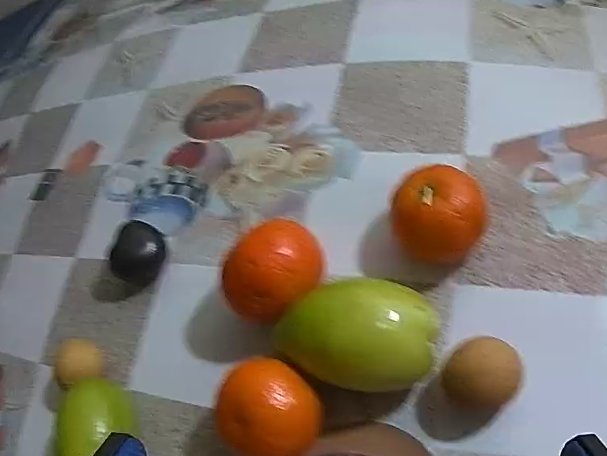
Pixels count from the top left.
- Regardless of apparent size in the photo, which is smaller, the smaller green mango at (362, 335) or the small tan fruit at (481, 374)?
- the small tan fruit
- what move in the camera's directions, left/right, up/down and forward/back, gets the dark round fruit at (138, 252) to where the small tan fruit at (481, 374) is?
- right 135 millimetres / down 44 millimetres / back 56 millimetres
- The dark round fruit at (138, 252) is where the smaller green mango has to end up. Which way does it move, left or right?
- left
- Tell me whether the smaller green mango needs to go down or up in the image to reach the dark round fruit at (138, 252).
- up
